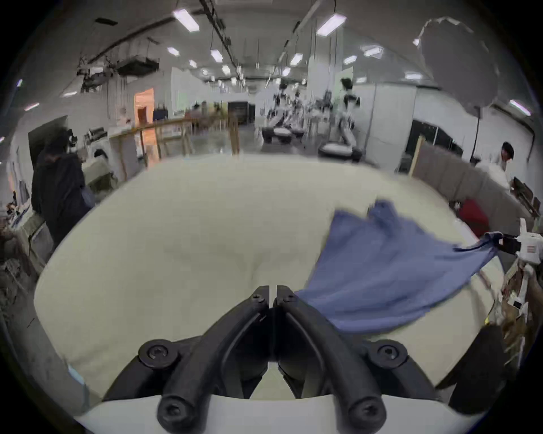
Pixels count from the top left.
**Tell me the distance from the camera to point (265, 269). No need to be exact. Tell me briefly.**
Roughly 292 millimeters.

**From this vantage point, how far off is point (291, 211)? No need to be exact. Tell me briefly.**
462 millimeters.

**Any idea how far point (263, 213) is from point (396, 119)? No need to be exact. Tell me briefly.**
Straight line: 3128 millimeters.

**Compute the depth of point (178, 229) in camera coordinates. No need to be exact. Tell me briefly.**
370 millimeters.

